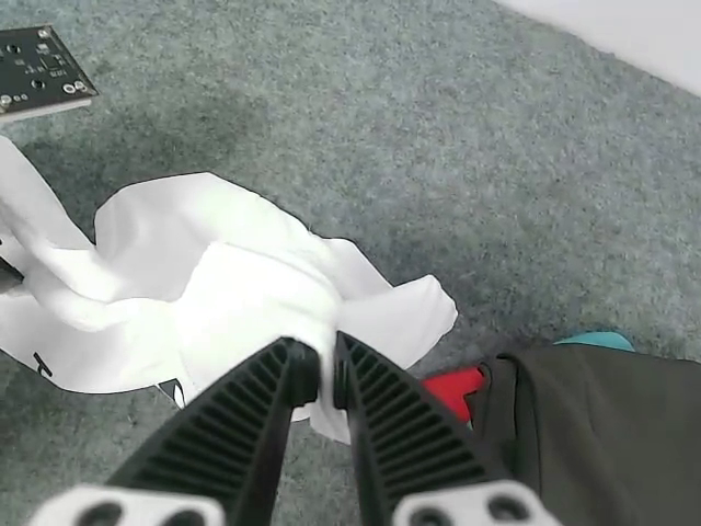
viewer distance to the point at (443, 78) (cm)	38.7
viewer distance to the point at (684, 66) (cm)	41.6
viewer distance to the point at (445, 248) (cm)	35.9
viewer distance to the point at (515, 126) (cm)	39.0
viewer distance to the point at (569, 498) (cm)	25.2
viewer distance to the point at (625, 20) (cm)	39.7
